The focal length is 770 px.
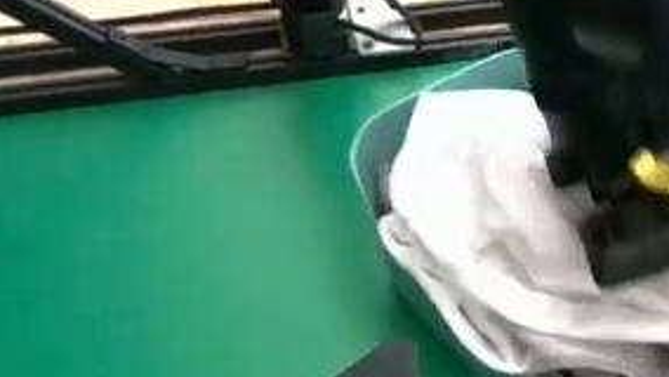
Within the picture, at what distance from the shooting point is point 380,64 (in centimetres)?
71.9

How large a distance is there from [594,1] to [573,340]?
17.2cm

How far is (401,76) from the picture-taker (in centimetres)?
71.6

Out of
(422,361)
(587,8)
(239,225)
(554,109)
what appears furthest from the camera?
(239,225)

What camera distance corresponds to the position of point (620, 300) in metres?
0.358

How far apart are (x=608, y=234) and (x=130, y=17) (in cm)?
59.0

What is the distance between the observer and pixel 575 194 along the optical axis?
39.4 cm

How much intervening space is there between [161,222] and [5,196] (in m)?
0.129

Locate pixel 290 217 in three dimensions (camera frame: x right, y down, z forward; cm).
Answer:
(-3.0, 2.3, 60.8)

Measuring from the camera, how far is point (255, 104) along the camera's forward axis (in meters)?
0.708

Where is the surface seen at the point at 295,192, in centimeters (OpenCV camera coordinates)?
(-2.8, 0.4, 62.8)

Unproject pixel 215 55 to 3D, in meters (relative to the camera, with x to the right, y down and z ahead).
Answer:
(-0.105, -0.123, 0.759)

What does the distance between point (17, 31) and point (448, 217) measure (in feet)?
1.723

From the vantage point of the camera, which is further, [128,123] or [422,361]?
[128,123]

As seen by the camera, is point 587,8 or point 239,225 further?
point 239,225

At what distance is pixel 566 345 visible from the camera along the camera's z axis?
36.8cm

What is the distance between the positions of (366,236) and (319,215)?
0.141 feet

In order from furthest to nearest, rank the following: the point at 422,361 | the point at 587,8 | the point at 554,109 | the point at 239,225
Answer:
1. the point at 239,225
2. the point at 422,361
3. the point at 554,109
4. the point at 587,8

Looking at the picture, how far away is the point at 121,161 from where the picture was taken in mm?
676

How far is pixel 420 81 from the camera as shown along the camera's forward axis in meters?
0.708

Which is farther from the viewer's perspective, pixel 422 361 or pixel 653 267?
pixel 422 361

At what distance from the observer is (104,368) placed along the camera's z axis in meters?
0.535

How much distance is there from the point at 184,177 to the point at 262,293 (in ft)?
0.459
